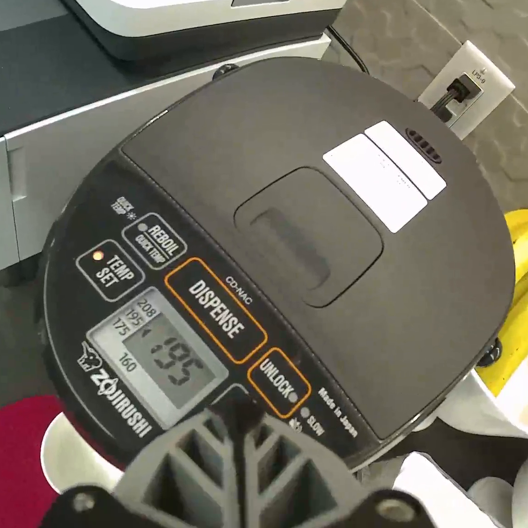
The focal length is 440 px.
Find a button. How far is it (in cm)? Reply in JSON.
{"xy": [272, 375], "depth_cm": 16.6}
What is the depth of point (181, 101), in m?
0.216
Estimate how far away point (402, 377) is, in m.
0.188
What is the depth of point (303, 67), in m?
0.260
